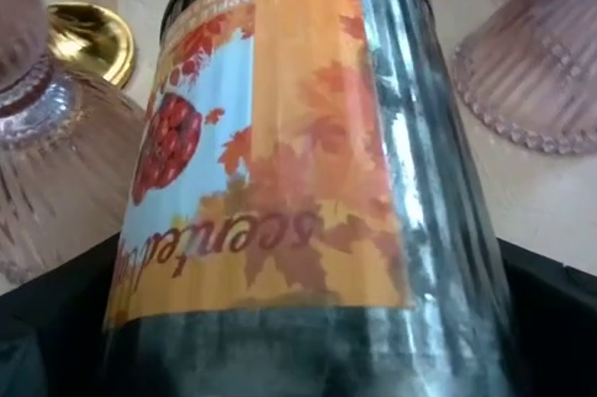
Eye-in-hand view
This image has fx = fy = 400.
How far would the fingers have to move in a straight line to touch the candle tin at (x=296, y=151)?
Approx. 0.048 m

